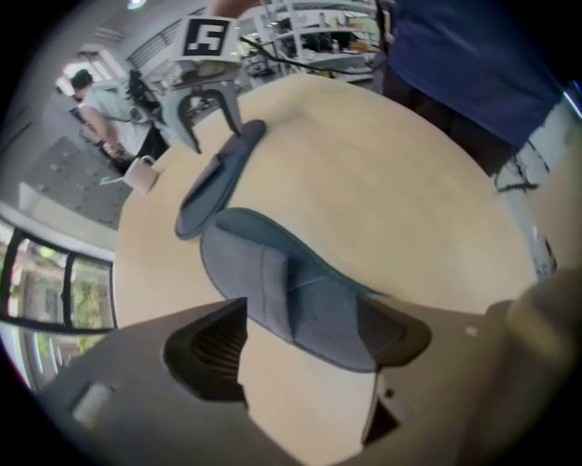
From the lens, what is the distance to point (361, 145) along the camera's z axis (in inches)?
6.87

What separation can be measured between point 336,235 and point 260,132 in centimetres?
23.9

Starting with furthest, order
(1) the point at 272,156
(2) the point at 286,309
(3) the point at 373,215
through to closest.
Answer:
(1) the point at 272,156 > (3) the point at 373,215 > (2) the point at 286,309

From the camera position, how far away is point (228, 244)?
15.0 cm

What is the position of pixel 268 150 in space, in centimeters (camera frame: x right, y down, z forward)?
(-4.4, -13.4, 21.0)

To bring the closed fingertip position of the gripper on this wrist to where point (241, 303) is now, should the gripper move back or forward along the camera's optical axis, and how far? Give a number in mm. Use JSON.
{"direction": "back", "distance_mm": 36}

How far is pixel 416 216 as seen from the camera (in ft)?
0.420

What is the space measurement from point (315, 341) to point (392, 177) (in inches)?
8.20

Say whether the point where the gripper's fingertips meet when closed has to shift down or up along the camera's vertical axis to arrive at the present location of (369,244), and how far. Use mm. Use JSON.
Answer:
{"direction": "up", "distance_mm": 38}

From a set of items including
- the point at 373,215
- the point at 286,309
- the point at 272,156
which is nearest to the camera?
the point at 286,309

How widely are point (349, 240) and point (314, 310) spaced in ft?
0.257

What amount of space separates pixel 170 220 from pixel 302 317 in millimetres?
295

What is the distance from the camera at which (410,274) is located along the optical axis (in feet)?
0.370

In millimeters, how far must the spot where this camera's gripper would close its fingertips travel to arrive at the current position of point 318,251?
47

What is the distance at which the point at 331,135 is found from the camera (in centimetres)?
19.3

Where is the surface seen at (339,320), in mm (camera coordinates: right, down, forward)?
(40, 82, 106)

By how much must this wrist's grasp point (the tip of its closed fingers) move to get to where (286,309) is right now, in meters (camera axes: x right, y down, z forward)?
(-0.016, 0.022, 0.008)

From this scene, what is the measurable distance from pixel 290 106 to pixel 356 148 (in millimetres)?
208

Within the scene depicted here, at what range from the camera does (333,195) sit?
158mm

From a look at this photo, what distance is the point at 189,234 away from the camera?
6.93 inches

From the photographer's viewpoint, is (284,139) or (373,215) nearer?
(373,215)

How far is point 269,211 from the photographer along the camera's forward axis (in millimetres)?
169

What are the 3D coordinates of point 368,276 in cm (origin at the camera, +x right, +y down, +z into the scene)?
(7.4, 4.7, 12.3)

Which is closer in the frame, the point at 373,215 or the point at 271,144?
the point at 373,215

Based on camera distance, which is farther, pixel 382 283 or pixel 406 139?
pixel 406 139

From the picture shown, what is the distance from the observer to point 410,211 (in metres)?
0.131

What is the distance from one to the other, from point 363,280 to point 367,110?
1.012ft
